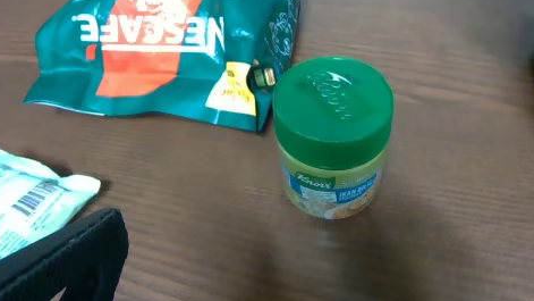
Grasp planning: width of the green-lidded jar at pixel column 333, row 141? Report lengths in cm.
That'd be about 6.0 cm.

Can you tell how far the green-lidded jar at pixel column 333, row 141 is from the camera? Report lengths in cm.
The depth is 17.9 cm.

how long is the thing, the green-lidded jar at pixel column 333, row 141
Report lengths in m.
Somewhere around 0.099 m.

